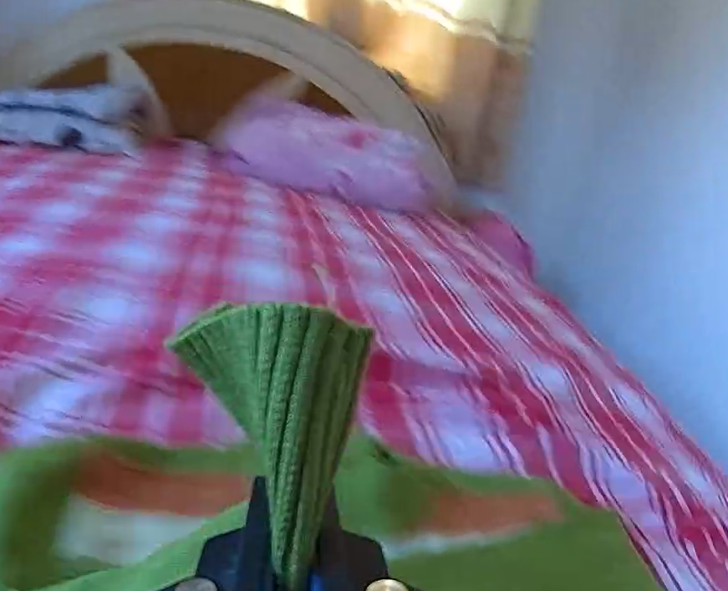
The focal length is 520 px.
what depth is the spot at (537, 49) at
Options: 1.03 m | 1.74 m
1.74 m
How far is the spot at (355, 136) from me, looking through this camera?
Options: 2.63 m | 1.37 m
1.37 m
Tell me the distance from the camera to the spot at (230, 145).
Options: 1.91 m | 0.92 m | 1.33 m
1.33 m
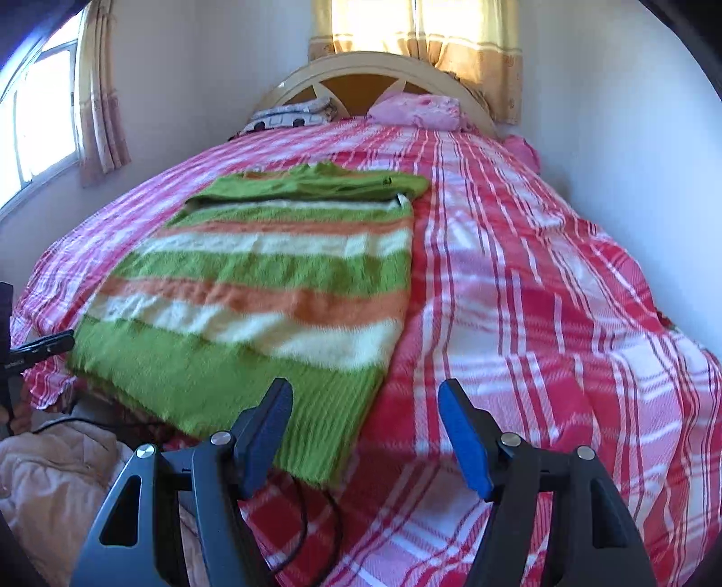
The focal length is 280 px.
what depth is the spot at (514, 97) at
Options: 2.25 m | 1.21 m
1.21 m
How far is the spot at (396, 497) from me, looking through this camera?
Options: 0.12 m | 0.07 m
0.12 m
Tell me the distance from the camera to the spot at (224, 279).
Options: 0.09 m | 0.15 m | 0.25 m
0.25 m
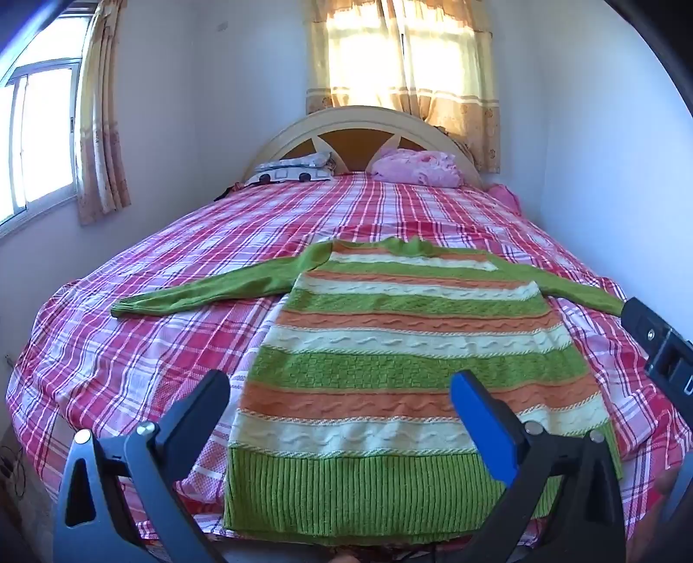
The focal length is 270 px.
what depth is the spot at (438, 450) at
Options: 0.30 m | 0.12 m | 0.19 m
0.19 m
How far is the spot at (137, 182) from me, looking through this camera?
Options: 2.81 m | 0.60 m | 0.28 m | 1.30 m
1.30 m
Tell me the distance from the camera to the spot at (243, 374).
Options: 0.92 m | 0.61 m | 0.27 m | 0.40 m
0.27 m
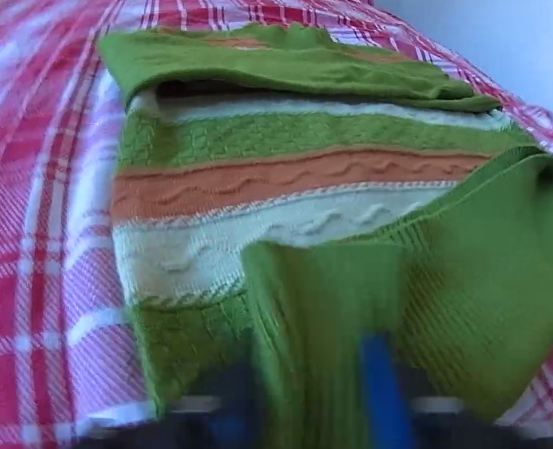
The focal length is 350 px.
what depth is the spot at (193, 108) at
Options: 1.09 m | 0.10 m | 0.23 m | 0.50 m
0.23 m
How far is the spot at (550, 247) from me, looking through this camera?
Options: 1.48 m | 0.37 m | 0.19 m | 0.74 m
0.19 m
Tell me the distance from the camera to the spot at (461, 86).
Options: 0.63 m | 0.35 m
0.35 m
